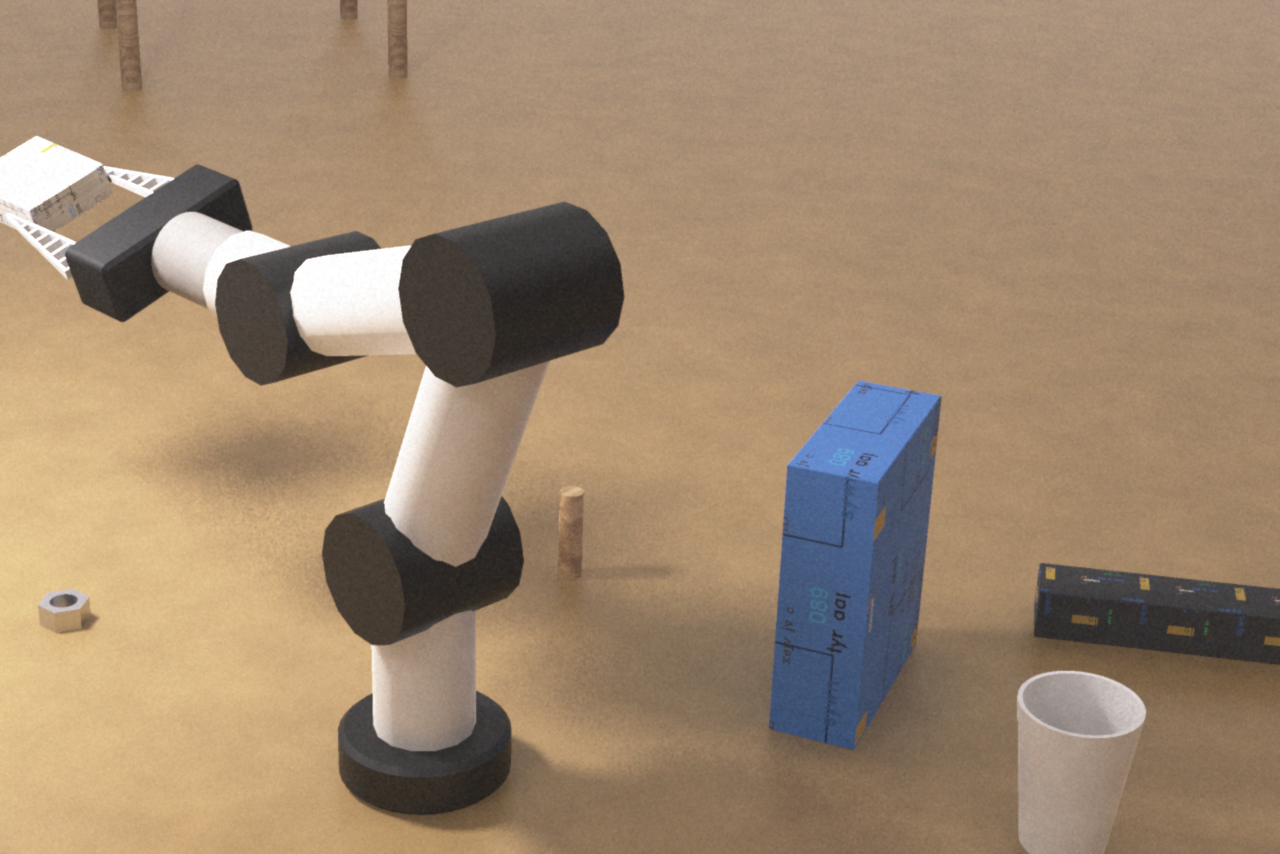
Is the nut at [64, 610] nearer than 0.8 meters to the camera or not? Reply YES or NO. NO.
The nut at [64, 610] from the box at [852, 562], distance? Somewhere around 0.58 meters.
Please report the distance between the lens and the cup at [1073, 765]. Roughly 1.24 meters.
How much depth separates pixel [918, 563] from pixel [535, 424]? About 0.39 meters further away.
